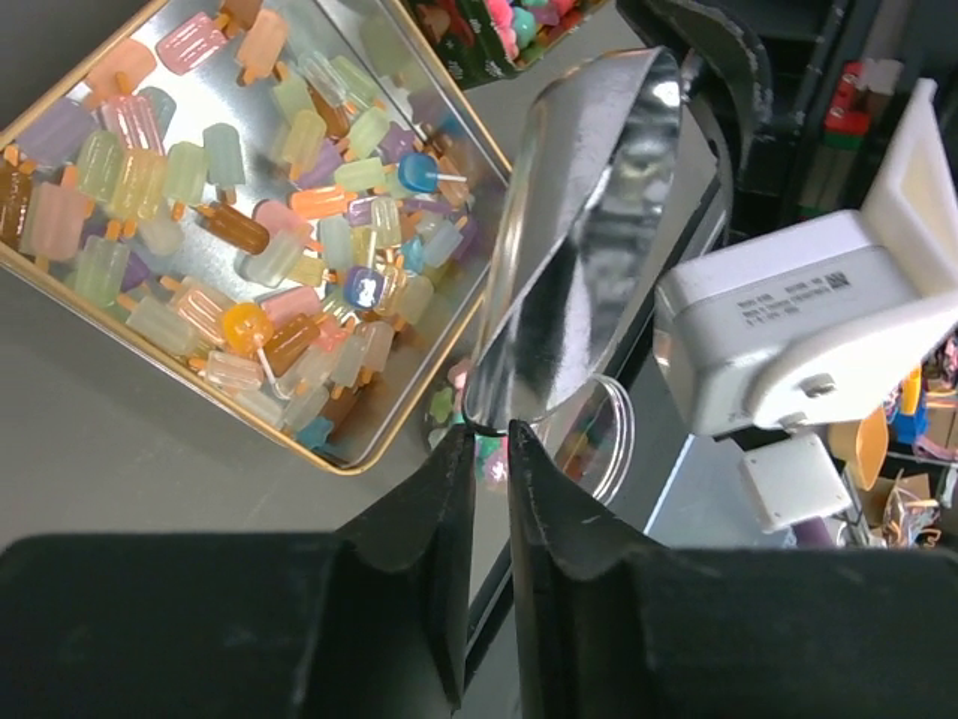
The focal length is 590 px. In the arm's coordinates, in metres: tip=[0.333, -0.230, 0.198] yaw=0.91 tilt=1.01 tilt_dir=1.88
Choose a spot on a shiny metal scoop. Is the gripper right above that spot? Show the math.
Shiny metal scoop: pixel (590, 186)
Where the gripper would land: (255, 376)
Error right in the picture ≈ 0.005 m
Error up in the picture ≈ 0.059 m
Picture right, in the arm's axes = (cos(yaw), sin(yaw)) = (cos(0.91), sin(0.91)) = (0.614, 0.790)
Picture up, in the arm's axes = (-sin(yaw), cos(yaw)) = (-0.790, 0.614)
Move = error right · picture right + error up · picture up = 0.005 · (0.614, 0.790) + 0.059 · (-0.790, 0.614) = (-0.044, 0.040) m
Goal = tip + move = (0.333, -0.230) + (-0.044, 0.040) = (0.289, -0.190) m
Distance to move = √((-0.044)² + 0.040²) = 0.059 m
Lined up (within 0.02 m)? 0.059 ≥ 0.02, so no
